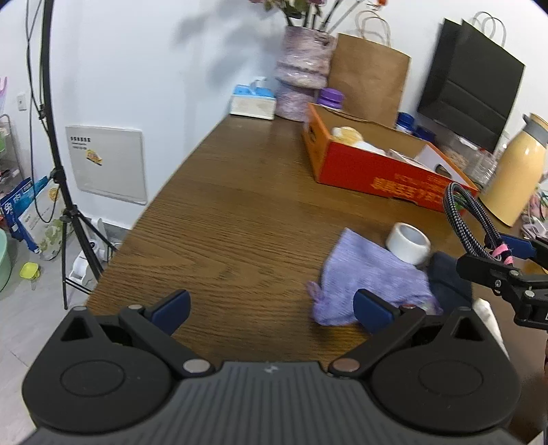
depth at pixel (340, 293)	22.0 cm
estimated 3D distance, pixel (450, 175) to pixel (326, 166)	32.7 cm
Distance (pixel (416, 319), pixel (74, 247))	139.6 cm
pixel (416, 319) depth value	8.0 cm
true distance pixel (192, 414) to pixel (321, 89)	64.1 cm
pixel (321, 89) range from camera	54.4 cm
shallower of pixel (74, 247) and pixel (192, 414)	pixel (192, 414)
